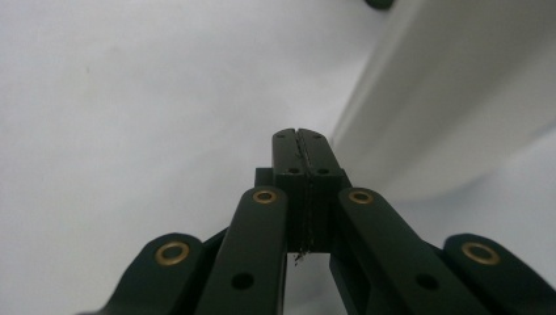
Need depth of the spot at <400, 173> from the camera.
13.7 centimeters
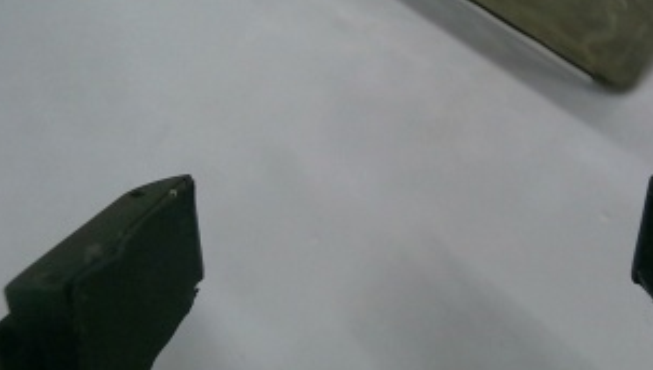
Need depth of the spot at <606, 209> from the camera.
14.5 centimeters
